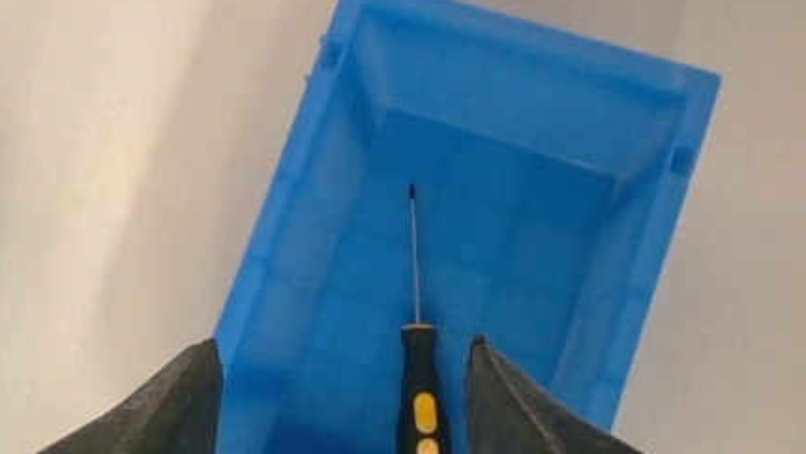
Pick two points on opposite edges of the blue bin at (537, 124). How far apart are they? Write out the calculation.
Real span ≈ 14.9 cm
Opposite edges: (251, 238), (628, 364)
Apparent span = √((628 − 251)² + (364 − 238)²) = 397 px
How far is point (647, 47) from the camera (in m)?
0.421
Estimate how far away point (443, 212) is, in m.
0.419
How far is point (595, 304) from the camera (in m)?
0.359
